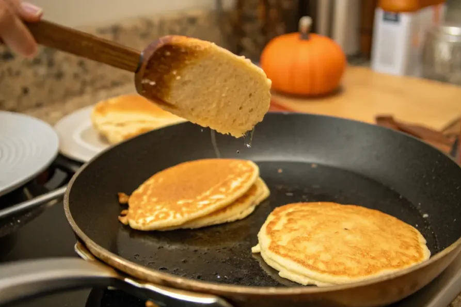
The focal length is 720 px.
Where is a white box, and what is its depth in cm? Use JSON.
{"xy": [402, 39], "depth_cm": 85.6}
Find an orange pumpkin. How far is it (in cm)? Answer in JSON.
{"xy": [303, 62], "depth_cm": 80.2}
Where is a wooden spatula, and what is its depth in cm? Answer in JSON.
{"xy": [178, 75], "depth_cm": 51.4}
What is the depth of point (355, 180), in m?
0.614
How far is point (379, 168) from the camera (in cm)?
61.7
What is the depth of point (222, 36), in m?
0.855
